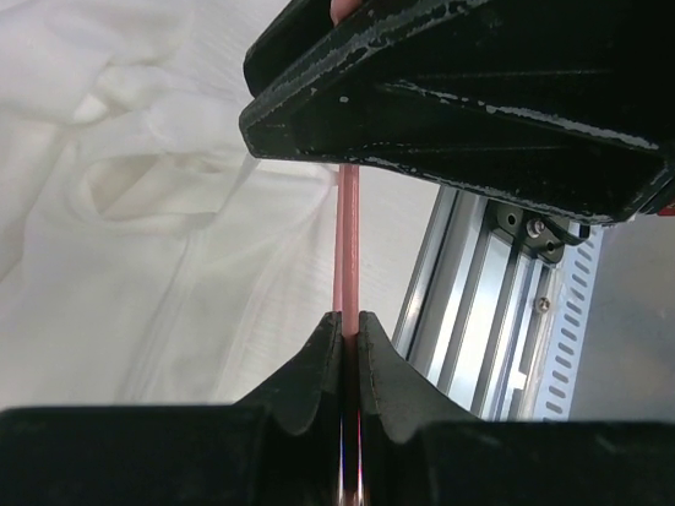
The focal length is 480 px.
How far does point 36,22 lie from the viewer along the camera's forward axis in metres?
0.163

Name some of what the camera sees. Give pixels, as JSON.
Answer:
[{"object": "hanger wire", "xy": [347, 250]}]

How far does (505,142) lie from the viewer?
0.100 metres

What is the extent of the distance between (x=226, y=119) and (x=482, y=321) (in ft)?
0.654

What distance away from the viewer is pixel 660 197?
9.1 cm

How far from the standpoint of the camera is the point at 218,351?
0.223 m

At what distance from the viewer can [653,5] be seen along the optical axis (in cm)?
7.0

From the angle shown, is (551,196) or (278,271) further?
(278,271)

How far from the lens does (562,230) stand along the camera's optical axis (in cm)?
32.5

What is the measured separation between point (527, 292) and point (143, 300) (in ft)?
0.806

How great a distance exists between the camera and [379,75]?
86mm

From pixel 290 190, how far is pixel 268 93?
0.505 feet

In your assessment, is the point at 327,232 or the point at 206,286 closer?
the point at 206,286

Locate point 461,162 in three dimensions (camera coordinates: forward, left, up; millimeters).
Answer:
(103, -27, 20)

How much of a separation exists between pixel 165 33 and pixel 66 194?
0.086m

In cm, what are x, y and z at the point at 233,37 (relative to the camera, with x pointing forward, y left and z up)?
(24.9, 5.4, 11.1)

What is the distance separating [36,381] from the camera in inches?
7.11

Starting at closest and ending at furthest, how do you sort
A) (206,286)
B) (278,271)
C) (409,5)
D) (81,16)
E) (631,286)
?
(409,5) < (81,16) < (206,286) < (278,271) < (631,286)
